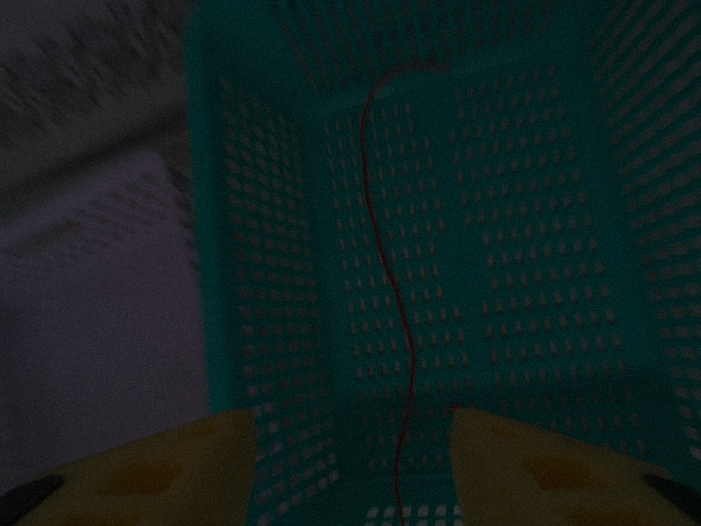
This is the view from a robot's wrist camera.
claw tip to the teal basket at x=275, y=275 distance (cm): 17.8
